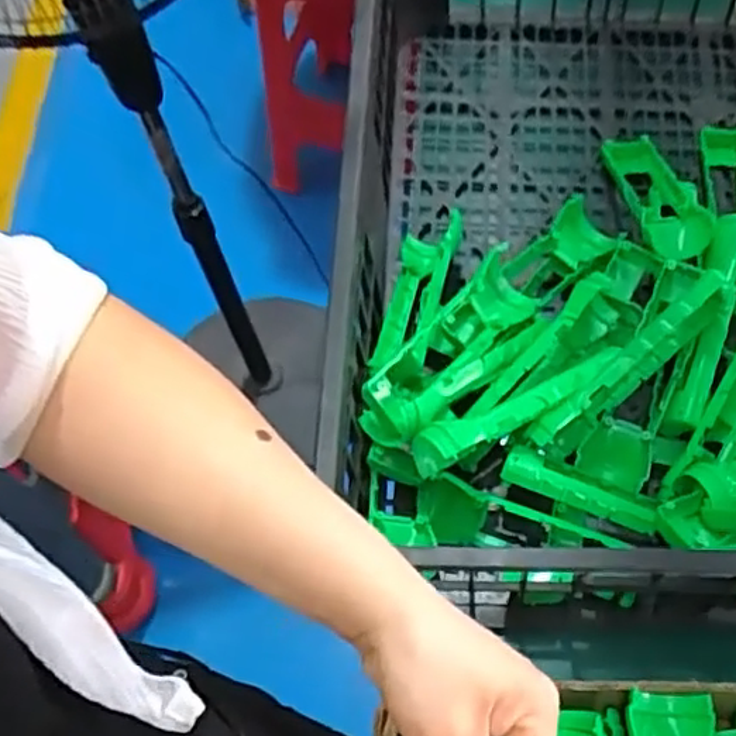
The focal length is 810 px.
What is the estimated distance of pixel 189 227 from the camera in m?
1.196

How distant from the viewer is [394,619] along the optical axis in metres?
0.319

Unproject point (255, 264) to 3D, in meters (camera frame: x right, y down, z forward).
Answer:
(-0.177, -0.155, 1.555)

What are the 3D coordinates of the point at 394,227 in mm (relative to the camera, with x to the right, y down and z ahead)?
(30, -105, 720)

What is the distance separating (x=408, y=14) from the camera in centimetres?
83.6

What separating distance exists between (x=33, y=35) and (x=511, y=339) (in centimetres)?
54.6

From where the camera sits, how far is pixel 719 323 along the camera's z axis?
548 mm

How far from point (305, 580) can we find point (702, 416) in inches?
12.80

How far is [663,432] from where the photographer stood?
56.4cm

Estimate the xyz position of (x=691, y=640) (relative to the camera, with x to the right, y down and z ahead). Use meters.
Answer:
(0.222, 0.186, 0.501)

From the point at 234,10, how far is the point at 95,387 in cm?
213.4

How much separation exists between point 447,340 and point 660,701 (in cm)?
30.5

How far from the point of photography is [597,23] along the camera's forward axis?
2.636 ft

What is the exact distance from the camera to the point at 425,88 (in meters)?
0.790

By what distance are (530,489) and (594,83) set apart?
418 millimetres

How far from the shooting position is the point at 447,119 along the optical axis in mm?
772

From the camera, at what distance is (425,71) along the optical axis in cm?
79.9

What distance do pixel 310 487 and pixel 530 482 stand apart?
218 mm
